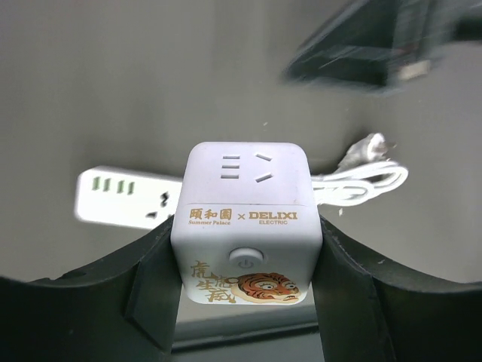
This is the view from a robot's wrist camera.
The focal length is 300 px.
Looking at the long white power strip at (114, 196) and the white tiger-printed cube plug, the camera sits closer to the white tiger-printed cube plug.
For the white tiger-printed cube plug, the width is 5.5 centimeters.
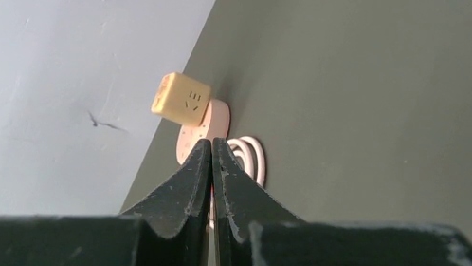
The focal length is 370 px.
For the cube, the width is 6.7 centimeters.
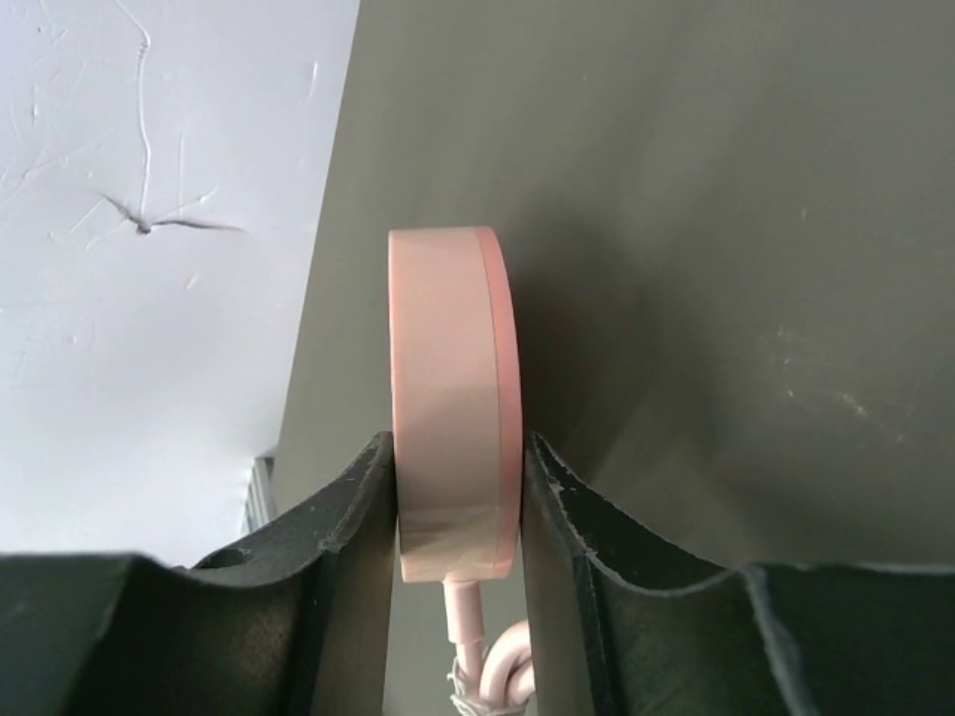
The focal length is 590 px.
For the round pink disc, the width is 2.7 centimeters.
